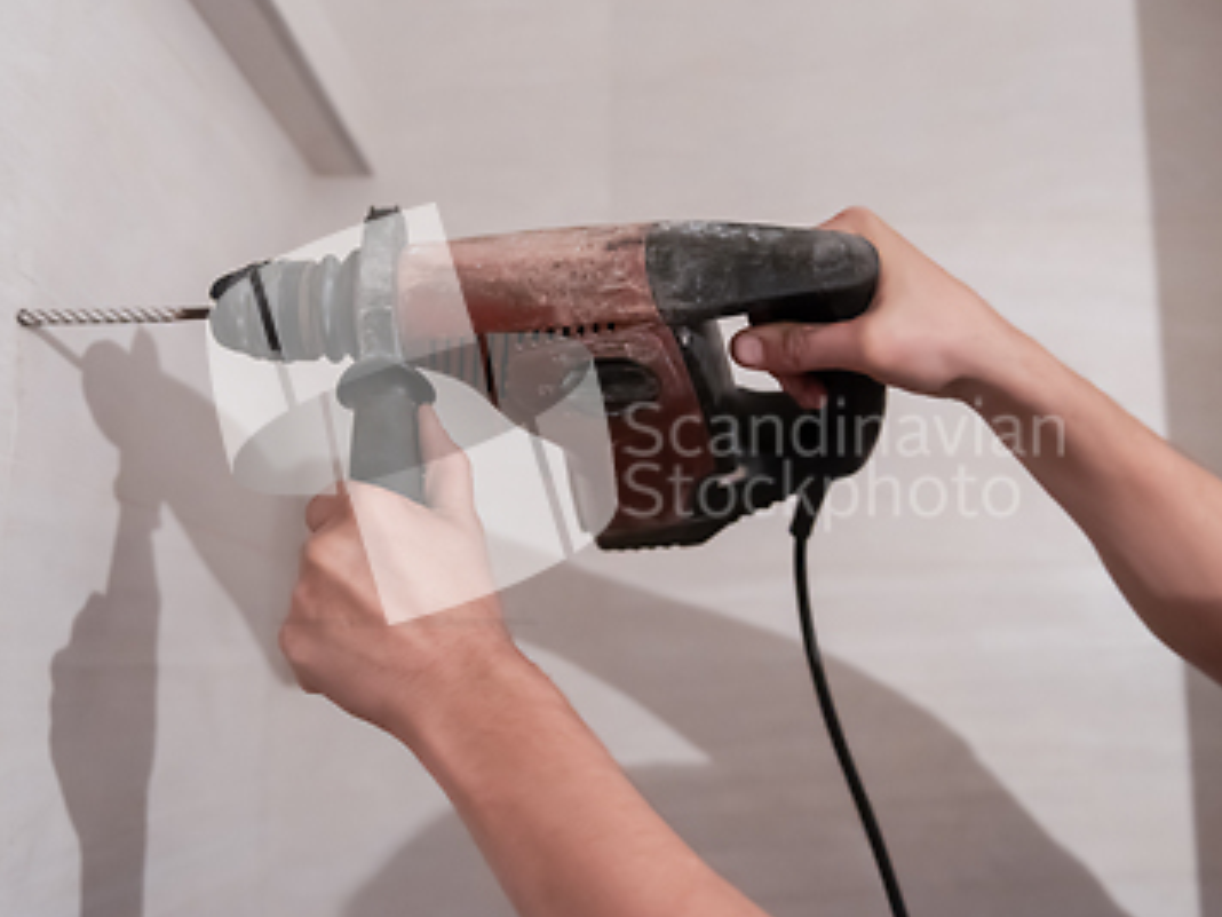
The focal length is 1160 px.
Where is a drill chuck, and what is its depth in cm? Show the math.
Pixel: (286, 310)
Opposite edges: (211, 314), (351, 307)
Span in pixels = sqrt((351 - 211)**2 + (314 - 307)**2) = 140 px
True span ~ 7.3 cm
Depth = focal length * true span / span in pixels = 1160 * 7.3 / 140 = 60.5 cm
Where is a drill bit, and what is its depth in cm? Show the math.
Pixel: (111, 317)
Opposite edges: (18, 317), (207, 310)
Span in pixels = sqrt((207 - 18)**2 + (317 - 310)**2) = 189 px
True span ~ 10.0 cm
Depth = focal length * true span / span in pixels = 1160 * 10.0 / 189 = 61.4 cm
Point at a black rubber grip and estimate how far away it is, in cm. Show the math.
Pixel: (386, 424)
Opposite edges: (379, 362), (396, 492)
Span in pixels = sqrt((396 - 379)**2 + (492 - 362)**2) = 131 px
True span ~ 6.7 cm
Depth = focal length * true span / span in pixels = 1160 * 6.7 / 131 = 59.3 cm
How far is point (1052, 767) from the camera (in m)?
0.909
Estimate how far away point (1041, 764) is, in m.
0.910
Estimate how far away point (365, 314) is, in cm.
59.4
